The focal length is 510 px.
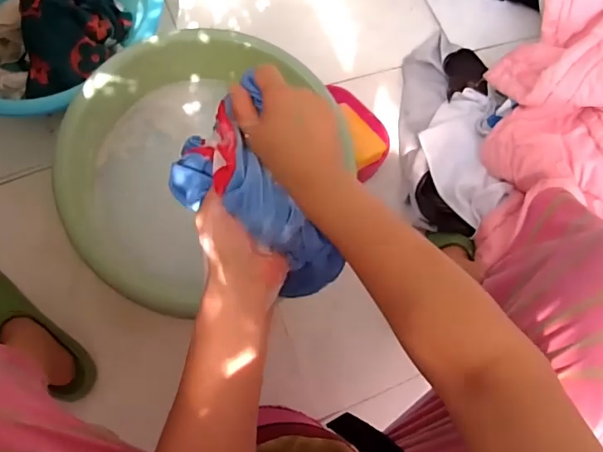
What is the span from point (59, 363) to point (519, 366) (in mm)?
568

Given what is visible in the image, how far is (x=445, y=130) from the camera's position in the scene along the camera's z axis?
31.81 inches

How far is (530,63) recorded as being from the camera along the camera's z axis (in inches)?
29.66

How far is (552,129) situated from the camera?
71.3 centimetres

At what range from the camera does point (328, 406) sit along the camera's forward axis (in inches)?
29.47

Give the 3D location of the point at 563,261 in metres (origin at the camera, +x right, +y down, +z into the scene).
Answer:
(0.245, 0.034, 0.429)

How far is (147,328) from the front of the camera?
807 mm

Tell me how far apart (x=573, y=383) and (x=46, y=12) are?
0.784m

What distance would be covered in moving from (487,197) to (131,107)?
55.1 centimetres

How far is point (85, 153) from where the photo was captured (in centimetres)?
63.5

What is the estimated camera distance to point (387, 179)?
84.2 centimetres

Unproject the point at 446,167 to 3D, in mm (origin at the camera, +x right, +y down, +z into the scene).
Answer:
(228, -88, 776)

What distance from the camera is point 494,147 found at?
74.1cm

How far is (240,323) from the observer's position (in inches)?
15.67

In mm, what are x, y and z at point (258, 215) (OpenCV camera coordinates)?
(-35, -9, 412)
